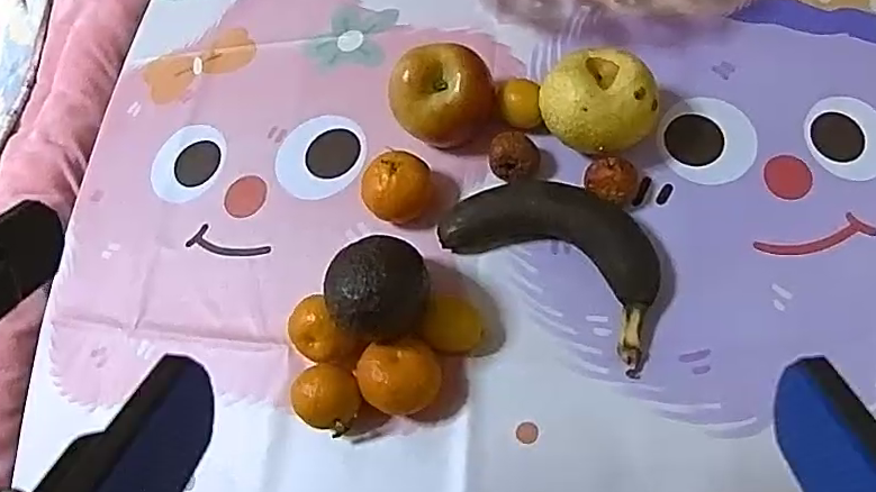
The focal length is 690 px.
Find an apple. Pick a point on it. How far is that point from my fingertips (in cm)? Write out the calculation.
Where the fingertips would meet: pixel (500, 352), depth: about 12.9 cm
Apple: pixel (438, 92), depth: about 42.1 cm
Ahead = object depth - fingertip depth = 42.1 - 12.9 = 29.2 cm
Right of the fingertips: about -3.6 cm
Down from the fingertips: about -8.0 cm
Straight-line distance = sqrt(ahead^2 + right^2 + down^2) = sqrt(29.2^2 + (-3.6)^2 + (-8.0)^2) = 30.5 cm
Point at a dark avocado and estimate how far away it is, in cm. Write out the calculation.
Pixel: (376, 284)
Edge pixels: (326, 270), (426, 301)
Apparent size = sqrt((426 - 326)^2 + (301 - 270)^2) = 105 px
Real size: about 5.6 cm
Depth = focal length * real size / apparent size = 690 * 5.6 / 105 = 36.8 cm
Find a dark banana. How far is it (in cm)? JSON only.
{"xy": [513, 213], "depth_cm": 40.1}
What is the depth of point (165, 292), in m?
0.428
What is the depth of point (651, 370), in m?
0.361
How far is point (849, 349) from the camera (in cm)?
34.6
